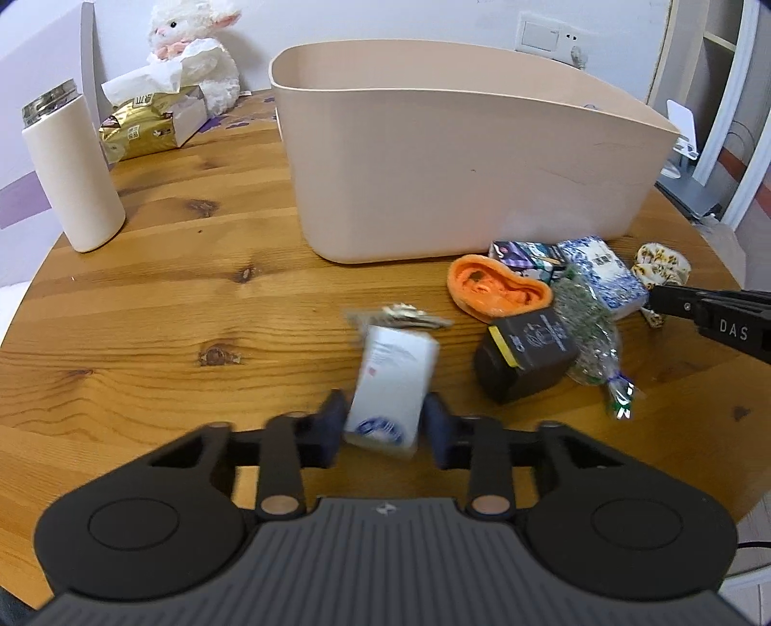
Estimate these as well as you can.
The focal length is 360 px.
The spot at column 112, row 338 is zero centimetres above the tabletop.
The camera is sixteen centimetres above the tabletop.
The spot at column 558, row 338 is three centimetres above the tabletop.
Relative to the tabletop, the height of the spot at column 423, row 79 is eight centimetres.
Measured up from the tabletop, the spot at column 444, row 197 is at six centimetres.
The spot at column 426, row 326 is zero centimetres above the tabletop.
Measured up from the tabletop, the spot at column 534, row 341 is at three centimetres.
